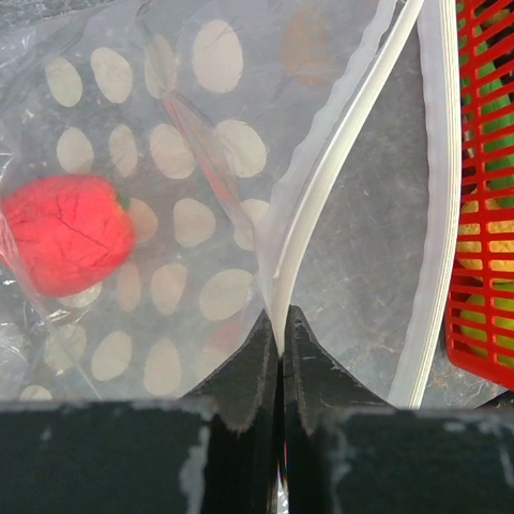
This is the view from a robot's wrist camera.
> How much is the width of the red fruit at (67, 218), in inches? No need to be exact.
3
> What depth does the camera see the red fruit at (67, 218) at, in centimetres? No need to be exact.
26
